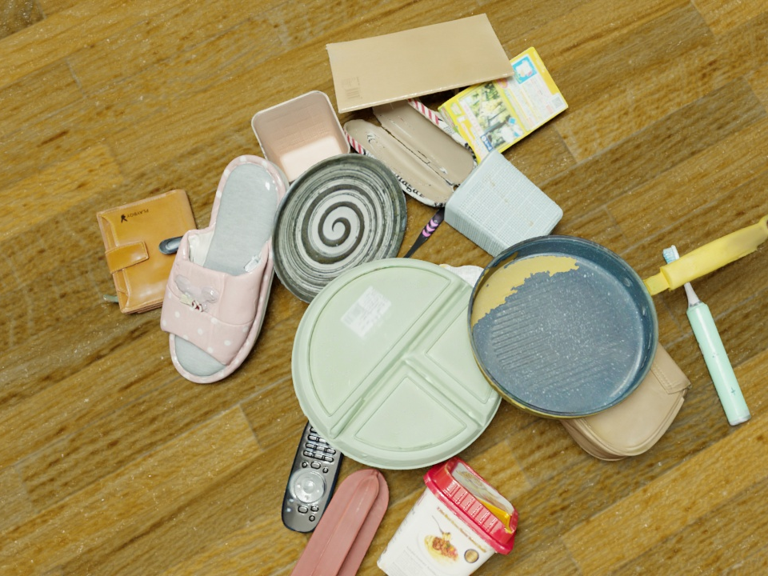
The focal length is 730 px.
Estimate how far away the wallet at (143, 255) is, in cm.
87.2
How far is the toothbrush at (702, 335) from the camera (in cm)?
87.2
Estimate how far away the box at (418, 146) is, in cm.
87.9
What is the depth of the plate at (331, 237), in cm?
82.9
